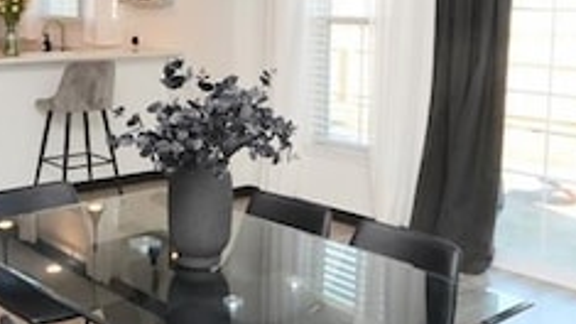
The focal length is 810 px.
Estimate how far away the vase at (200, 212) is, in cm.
261.5
